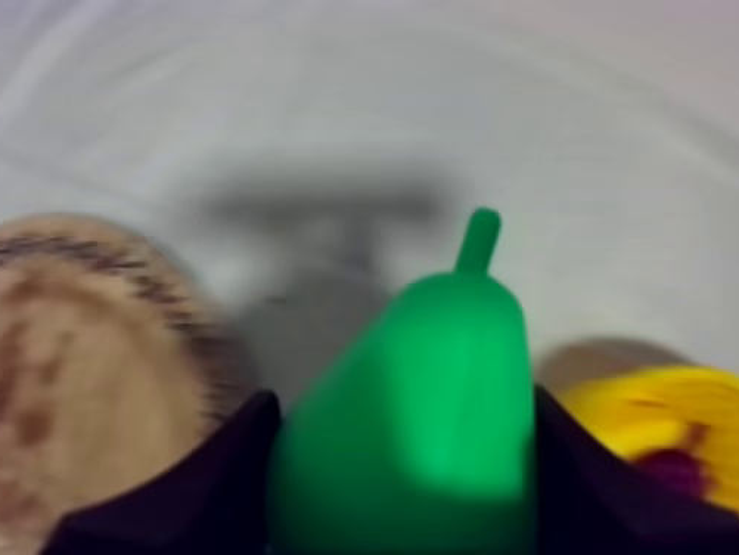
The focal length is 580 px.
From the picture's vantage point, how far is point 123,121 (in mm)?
371

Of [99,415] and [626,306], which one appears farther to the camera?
[626,306]

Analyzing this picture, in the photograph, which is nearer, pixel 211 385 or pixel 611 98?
pixel 211 385

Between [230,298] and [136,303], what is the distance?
6.4 cm

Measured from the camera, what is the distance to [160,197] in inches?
14.49

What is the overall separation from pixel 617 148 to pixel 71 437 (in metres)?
0.447

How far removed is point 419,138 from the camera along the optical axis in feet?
1.268

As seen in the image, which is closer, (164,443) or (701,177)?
(164,443)

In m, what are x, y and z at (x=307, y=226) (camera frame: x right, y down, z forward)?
(-0.041, -0.033, 0.374)

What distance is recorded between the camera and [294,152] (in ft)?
1.241

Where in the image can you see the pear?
(425, 369)

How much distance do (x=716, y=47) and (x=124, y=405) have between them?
558mm

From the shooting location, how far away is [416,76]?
0.391 m

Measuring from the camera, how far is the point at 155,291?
35.3 cm

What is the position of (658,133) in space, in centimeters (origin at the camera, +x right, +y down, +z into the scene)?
(22.8, -11.6, 40.5)

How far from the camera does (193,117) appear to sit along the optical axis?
1.232 ft

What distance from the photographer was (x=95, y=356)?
350 mm

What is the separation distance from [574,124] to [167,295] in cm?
31.2
